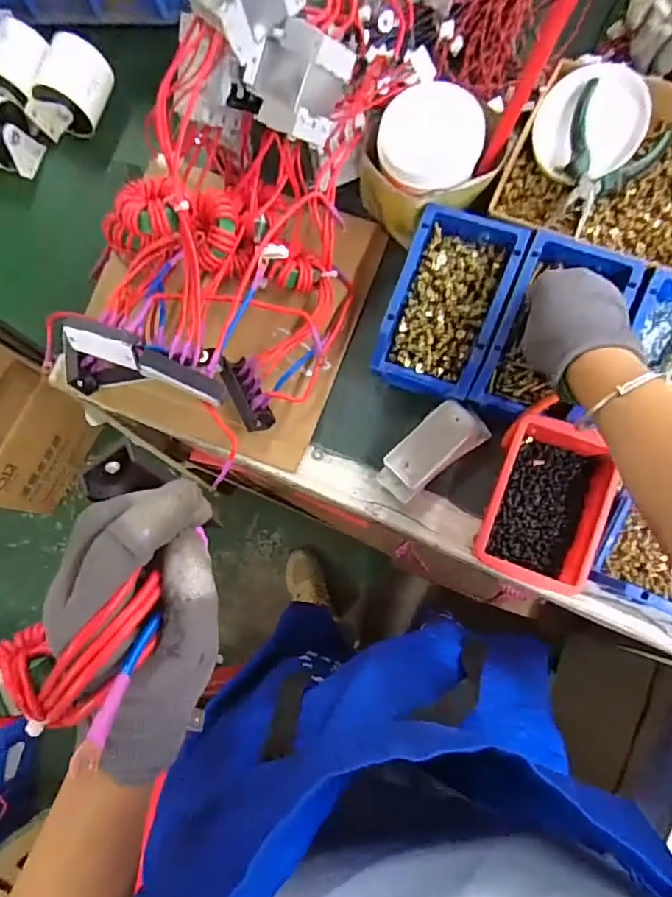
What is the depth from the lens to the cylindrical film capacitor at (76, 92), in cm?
70.1
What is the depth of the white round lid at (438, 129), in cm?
51.4
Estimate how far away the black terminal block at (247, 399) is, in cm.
57.4
